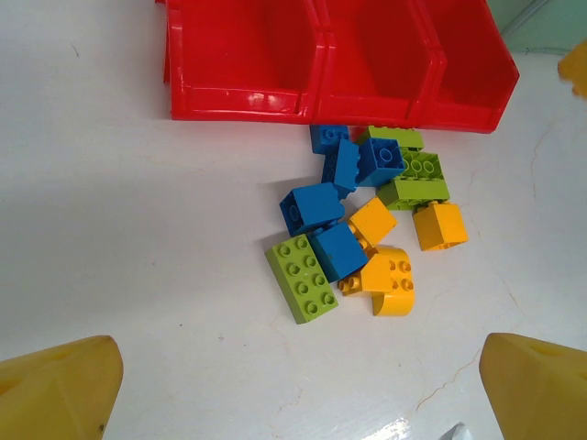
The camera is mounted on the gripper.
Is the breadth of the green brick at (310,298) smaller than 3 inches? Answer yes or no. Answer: yes
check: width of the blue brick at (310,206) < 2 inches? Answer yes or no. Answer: yes
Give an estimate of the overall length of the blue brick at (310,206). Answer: 1.9 inches
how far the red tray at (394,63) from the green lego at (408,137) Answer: 3.6 inches
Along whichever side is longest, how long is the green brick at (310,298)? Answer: 2.4 inches
